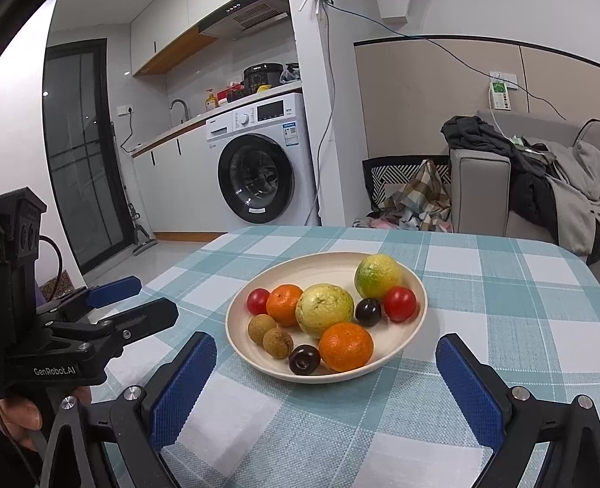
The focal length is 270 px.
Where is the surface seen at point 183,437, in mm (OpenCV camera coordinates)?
(-97, 147, 155)

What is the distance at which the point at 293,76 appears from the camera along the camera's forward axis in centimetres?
114.3

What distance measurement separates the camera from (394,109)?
4.535ft

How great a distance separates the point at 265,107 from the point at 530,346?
51.73 inches

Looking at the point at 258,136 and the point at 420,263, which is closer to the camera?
the point at 420,263

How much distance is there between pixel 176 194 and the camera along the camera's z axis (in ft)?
6.223

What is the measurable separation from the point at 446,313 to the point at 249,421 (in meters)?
0.207

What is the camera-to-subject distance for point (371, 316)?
0.748ft

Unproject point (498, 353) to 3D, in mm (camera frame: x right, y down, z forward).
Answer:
(167, 91, 167)

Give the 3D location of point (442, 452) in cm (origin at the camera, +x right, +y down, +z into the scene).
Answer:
(8.7, 13.1, 11.1)

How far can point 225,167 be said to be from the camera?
138.2cm

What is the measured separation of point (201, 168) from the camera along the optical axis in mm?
1645

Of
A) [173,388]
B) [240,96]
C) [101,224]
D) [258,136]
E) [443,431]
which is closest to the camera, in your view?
[173,388]

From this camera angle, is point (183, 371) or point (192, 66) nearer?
point (183, 371)

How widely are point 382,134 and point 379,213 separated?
50.1cm

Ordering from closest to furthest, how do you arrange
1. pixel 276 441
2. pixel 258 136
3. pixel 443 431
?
pixel 443 431 → pixel 276 441 → pixel 258 136

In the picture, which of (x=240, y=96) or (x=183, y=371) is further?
(x=240, y=96)

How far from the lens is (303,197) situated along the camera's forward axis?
1288 mm

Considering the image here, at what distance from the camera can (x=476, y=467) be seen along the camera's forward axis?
9.2 centimetres

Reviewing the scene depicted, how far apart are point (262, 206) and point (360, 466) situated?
1327 millimetres

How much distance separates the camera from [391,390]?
17.0 centimetres

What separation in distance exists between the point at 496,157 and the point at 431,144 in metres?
0.783

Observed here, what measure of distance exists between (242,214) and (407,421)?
1.388 metres
